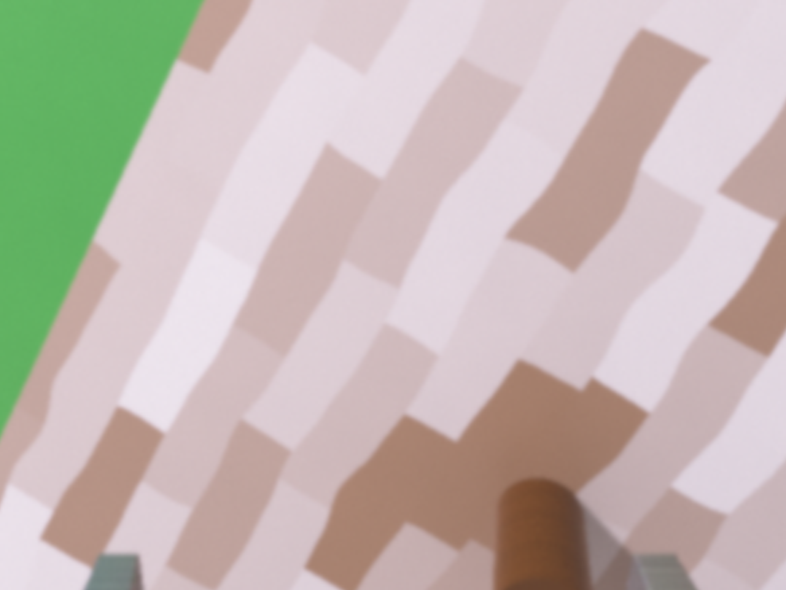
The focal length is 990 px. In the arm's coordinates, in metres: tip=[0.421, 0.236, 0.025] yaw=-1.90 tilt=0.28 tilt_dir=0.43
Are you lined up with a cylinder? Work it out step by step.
Cylinder: pixel (542, 575)
Spot straight below the gripper: (426, 382)
Error right in the picture ~ 0.024 m
Error up in the picture ~ -0.019 m
Picture right, in the arm's axes = (cos(yaw), sin(yaw)) = (cos(-1.90), sin(-1.90)) = (-0.323, -0.946)
Picture up, in the arm's axes = (-sin(yaw), cos(yaw)) = (0.946, -0.323)
Move = error right * picture right + error up * picture up = 0.024 * (-0.323, -0.946) + (-0.019) * (0.946, -0.323) = (-0.026, -0.017) m
New position = tip + move = (0.421, 0.236) + (-0.026, -0.017) = (0.395, 0.219) m
Distance to move = sqrt((-0.026)**2 + (-0.017)**2) = 0.031 m
Lined up (within 0.02 m)? 0.031 >= 0.02, so no
